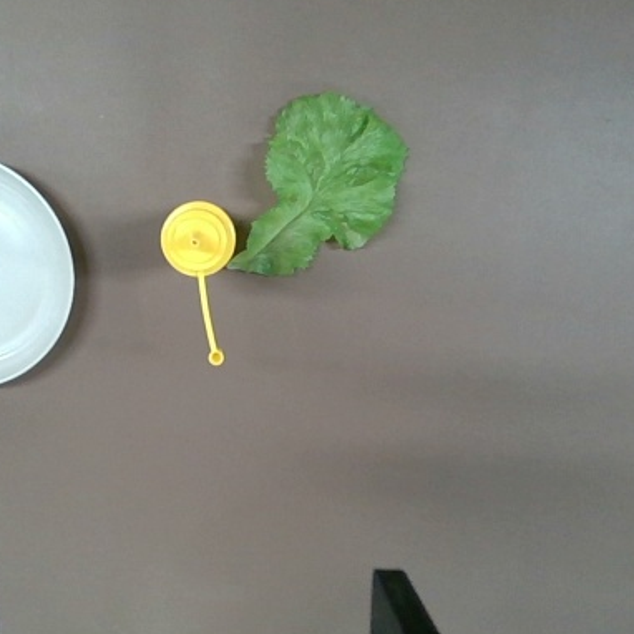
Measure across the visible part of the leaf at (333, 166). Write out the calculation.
True span ≈ 13.9 cm
Edges: (301, 267), (354, 101)
Span in the image = sqrt((354 - 301)^2 + (267 - 101)^2) = 174 px
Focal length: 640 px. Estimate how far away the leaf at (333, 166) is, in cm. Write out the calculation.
Depth = focal length * true span / span in the image = 640 * 13.9 / 174 = 51.1 cm
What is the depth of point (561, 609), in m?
0.620
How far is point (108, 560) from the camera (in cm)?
61.4
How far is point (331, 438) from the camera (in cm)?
58.4
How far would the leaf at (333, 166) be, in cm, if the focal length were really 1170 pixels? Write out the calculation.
Depth = focal length * true span / span in the image = 1170 * 13.9 / 174 = 93.5 cm
